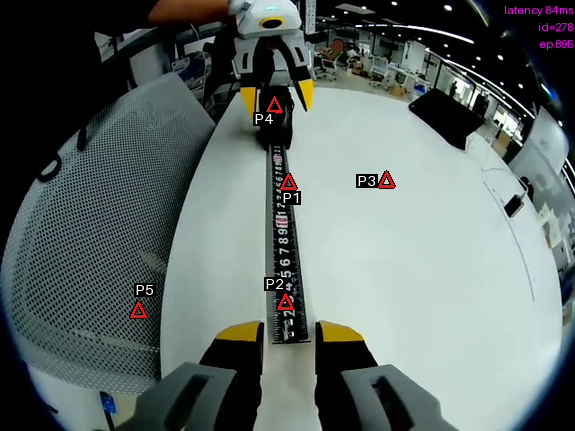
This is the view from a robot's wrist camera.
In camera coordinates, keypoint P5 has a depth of 0.123m.
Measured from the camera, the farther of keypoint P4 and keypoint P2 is keypoint P4.
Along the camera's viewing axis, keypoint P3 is 0.221m out.
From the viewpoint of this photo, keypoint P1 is 0.212m away.
